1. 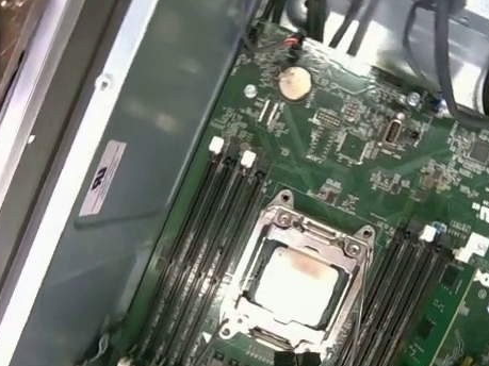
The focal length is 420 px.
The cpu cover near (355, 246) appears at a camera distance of 25.2 cm.
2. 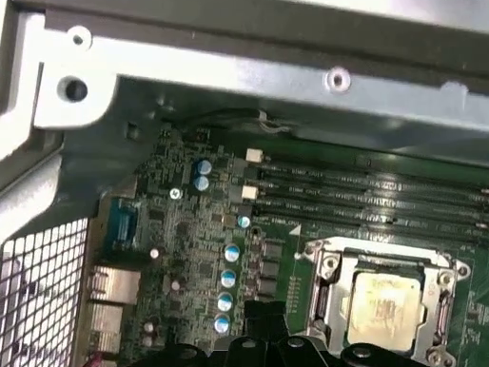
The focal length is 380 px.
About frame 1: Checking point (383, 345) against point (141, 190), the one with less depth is point (141, 190).
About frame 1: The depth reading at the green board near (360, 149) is 26.0 cm.
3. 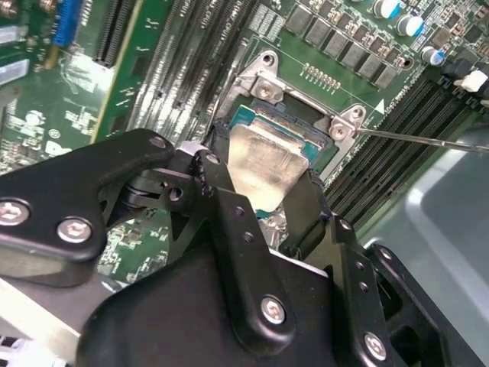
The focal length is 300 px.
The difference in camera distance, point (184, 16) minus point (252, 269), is 6.2 cm.
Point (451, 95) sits 15.5 cm from the camera.
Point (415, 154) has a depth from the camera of 17.6 cm.
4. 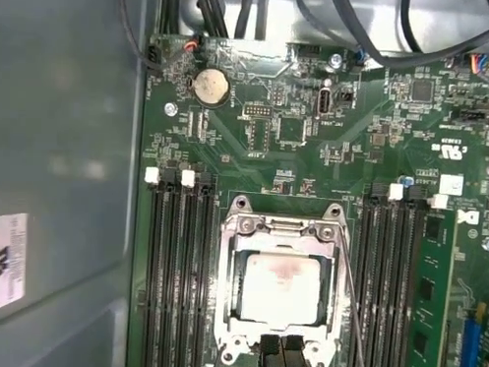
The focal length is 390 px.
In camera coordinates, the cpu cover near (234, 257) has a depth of 22.8 cm.
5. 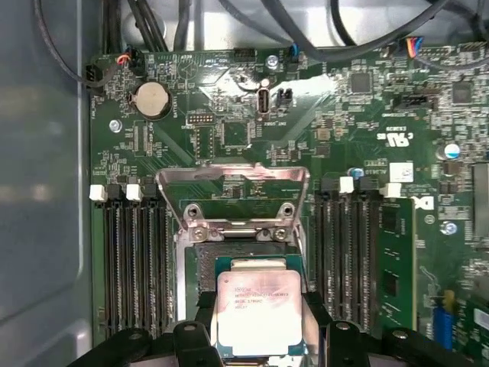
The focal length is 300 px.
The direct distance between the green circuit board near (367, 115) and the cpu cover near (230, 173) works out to 8.7 cm.
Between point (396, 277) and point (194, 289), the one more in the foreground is point (396, 277).
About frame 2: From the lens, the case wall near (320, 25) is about 7.1 cm away.
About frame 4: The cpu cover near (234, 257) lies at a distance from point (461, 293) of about 13.6 cm.
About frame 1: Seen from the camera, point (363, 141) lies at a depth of 26.0 cm.
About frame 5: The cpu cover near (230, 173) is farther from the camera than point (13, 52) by 5.1 cm.
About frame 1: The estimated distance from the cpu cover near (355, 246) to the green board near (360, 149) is 6.0 cm.
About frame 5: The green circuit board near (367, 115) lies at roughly 17.6 cm from the camera.
